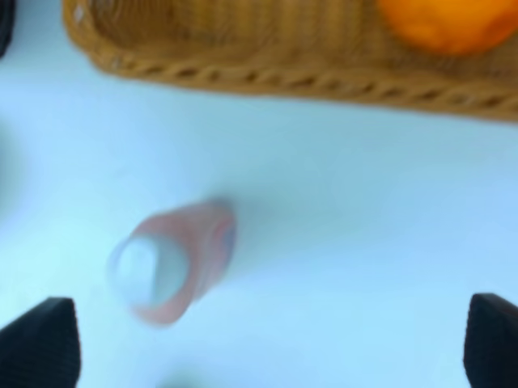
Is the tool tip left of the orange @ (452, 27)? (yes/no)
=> yes
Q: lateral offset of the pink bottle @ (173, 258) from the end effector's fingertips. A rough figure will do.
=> Something like 4 cm left.
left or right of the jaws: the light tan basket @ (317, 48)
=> I'm going with right.
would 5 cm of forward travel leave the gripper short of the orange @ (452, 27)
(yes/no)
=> yes
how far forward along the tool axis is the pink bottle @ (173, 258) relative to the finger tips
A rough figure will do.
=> Roughly 7 cm.
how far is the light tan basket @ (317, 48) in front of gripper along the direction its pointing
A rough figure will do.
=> Estimated 18 cm.
